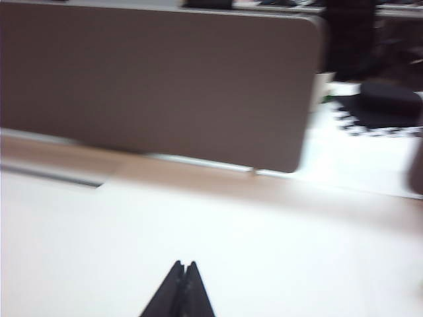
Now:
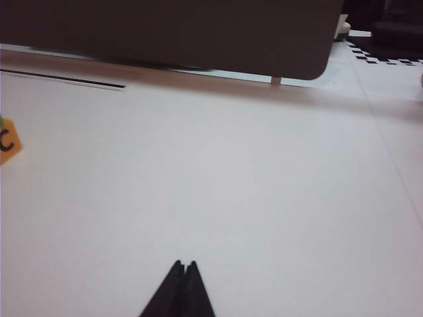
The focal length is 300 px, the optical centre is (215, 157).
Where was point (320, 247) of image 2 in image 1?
out of view
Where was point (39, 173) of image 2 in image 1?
out of view
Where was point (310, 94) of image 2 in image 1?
[290, 189]
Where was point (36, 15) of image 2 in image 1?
[13, 106]
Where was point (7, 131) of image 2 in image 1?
out of view
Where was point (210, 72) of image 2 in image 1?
[190, 158]
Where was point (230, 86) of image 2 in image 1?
[209, 180]
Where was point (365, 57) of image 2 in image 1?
[348, 126]
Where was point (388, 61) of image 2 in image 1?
[372, 131]
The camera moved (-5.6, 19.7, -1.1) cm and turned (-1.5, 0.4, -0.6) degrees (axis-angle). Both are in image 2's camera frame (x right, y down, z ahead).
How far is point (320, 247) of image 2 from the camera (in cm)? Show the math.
In image 1: out of view, so can't triangulate
Depth ≈ 32.8 cm
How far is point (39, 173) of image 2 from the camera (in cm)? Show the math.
In image 1: out of view, so can't triangulate
Depth ≈ 40.6 cm
